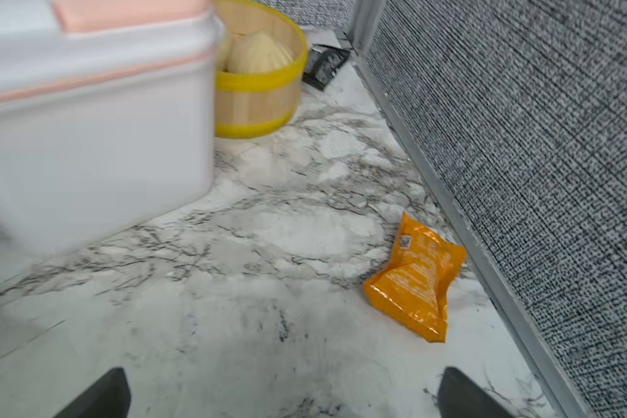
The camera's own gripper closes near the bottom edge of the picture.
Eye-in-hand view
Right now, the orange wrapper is 18.6 centimetres from the gripper tips.
